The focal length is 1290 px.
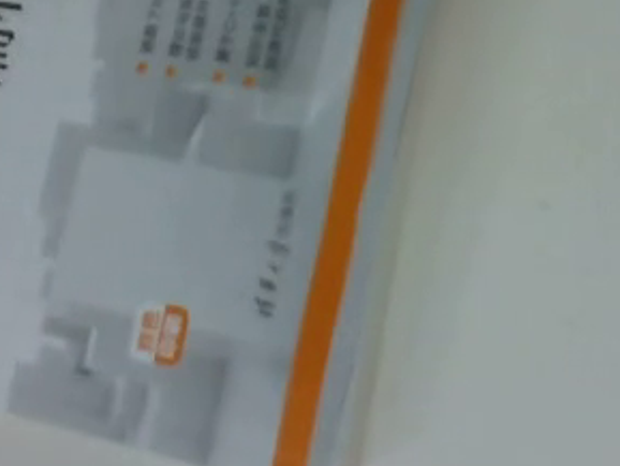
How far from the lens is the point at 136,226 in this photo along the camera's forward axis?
1.055 feet

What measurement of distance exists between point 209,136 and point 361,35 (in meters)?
0.04

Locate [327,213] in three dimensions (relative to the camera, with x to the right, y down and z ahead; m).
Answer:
(0.004, -0.005, 0.304)

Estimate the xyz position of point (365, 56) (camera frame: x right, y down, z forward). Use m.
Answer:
(0.013, -0.042, 0.307)

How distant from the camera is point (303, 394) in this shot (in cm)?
30.1

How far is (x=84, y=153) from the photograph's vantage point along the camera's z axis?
330 millimetres

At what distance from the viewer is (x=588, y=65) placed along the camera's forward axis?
314 mm

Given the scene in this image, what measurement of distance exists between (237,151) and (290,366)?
0.05 meters

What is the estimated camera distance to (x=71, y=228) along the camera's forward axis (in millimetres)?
328

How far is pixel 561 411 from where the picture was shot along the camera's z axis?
300 millimetres

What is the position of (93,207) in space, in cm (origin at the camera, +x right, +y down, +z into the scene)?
(-5.5, -0.7, 32.7)

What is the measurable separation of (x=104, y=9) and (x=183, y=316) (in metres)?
0.09

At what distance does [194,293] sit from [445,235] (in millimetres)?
63

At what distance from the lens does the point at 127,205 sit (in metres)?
0.32

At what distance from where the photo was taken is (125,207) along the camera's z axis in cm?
32.3

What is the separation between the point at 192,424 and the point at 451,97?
0.10m

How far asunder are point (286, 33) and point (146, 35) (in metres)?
0.04

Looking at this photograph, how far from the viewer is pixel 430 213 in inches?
12.65
